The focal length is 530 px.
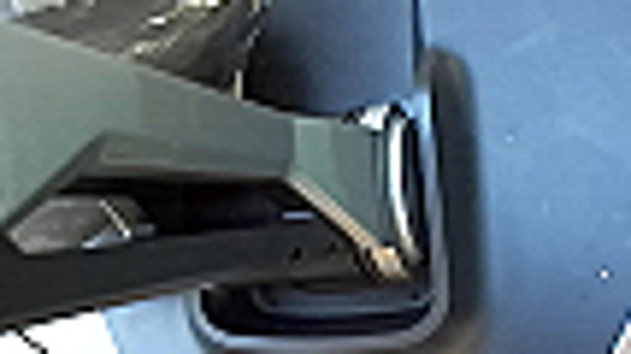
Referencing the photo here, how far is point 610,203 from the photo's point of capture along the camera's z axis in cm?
34.1

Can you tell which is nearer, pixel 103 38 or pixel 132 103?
pixel 132 103

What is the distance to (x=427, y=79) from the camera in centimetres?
39.8

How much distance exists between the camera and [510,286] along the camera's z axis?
13.98 inches

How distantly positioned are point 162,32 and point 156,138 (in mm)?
168

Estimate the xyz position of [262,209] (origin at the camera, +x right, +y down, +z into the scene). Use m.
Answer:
(-0.026, 0.017, 0.271)

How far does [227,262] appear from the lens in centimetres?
22.2

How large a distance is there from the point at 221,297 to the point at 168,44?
0.687 ft

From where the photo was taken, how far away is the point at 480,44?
397mm

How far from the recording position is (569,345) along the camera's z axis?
336 mm

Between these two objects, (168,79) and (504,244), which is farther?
(504,244)

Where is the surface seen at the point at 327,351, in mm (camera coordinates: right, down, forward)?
(9, 128, 385)

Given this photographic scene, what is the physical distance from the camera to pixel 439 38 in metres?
0.411

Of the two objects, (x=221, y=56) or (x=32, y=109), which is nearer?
(x=32, y=109)

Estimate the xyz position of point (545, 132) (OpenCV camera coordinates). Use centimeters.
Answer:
(16.5, -3.2, 36.6)

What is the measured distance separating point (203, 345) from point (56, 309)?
337mm

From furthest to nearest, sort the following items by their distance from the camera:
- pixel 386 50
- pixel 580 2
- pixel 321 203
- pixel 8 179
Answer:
1. pixel 386 50
2. pixel 580 2
3. pixel 321 203
4. pixel 8 179

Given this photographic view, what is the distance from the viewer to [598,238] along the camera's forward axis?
34.0 centimetres

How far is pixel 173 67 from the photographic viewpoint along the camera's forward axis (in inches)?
13.02

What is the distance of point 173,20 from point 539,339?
1.019 ft

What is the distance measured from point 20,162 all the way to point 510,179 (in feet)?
1.018

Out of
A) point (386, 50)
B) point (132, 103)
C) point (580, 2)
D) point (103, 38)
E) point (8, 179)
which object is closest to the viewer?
point (8, 179)

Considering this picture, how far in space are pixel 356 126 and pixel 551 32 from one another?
0.600 feet
